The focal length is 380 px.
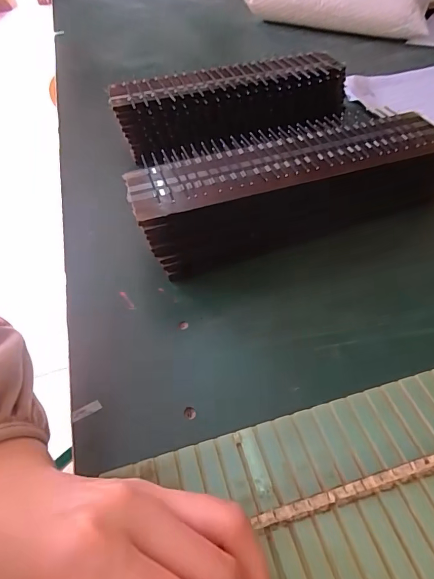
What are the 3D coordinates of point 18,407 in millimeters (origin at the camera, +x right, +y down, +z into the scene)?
(-111, 66, 216)

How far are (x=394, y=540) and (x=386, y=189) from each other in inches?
9.95

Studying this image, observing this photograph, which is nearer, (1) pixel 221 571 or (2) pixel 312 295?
(1) pixel 221 571

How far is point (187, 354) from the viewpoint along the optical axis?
0.901ft

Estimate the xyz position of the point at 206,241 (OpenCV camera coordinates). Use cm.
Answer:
(-0.8, -3.9, 30.6)

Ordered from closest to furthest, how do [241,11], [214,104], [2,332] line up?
[2,332] < [214,104] < [241,11]

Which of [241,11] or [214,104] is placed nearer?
[214,104]

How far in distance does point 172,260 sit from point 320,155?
0.487 ft

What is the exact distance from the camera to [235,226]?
11.94 inches

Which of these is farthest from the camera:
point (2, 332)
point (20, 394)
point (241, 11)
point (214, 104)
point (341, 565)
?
point (241, 11)

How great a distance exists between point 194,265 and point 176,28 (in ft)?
2.443

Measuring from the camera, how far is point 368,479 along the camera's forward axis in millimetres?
202

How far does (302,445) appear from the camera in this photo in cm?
22.2

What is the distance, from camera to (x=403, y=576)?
17.7 centimetres

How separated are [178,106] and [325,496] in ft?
1.245

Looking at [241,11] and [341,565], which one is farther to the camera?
[241,11]

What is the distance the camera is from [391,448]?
22.0 cm

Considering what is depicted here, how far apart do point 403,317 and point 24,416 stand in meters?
0.258

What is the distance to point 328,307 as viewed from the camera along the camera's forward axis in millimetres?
295

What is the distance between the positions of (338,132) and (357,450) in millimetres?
255

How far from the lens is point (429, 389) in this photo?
0.788 ft

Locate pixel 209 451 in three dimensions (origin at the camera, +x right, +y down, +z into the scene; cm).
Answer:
(-0.4, 9.4, 22.5)

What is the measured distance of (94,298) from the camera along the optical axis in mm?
310
